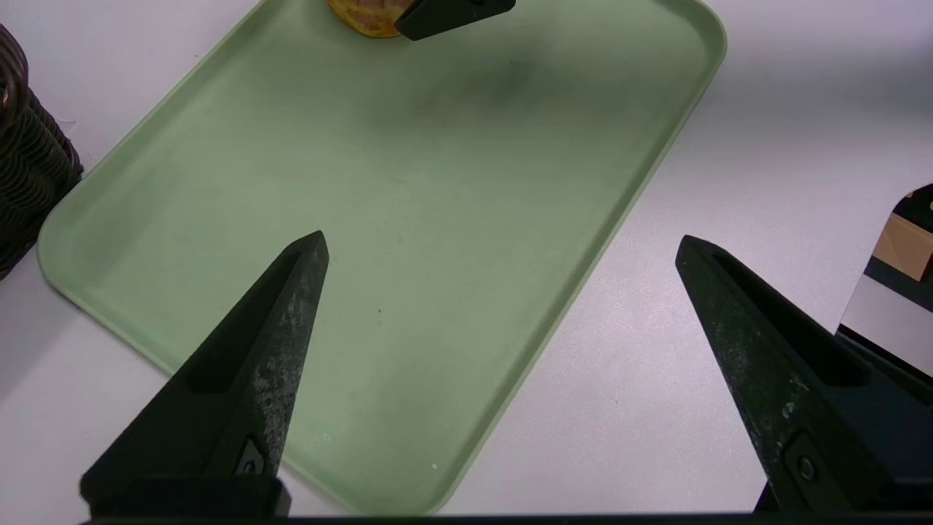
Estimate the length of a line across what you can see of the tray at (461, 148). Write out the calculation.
True size ≈ 26.9 cm
Edge pixels: (207, 56), (576, 288)
Size in the image = √((576 - 207)² + (288 - 56)²) = 436 px
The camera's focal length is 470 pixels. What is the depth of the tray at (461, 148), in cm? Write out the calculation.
Depth = focal length · true size / size in the image = 470 · 26.9 / 436 = 29.0 cm
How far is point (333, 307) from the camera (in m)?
0.265
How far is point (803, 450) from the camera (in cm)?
7.7
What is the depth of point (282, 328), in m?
0.090
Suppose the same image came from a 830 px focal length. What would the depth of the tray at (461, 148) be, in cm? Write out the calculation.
Depth = focal length · true size / size in the image = 830 · 26.9 / 436 = 51.2 cm
